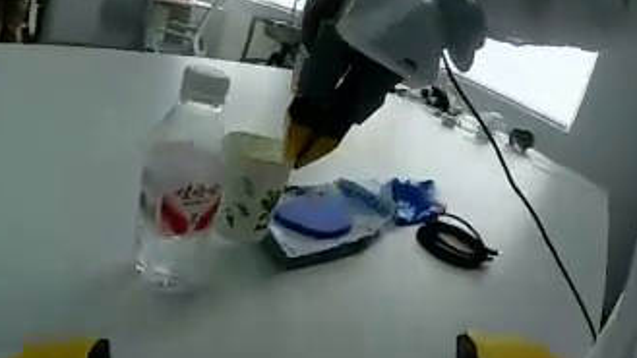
Query: Determine whether the bottle at (x=182, y=175) is narrower than 3 cm. (Y/N)
Result: N.
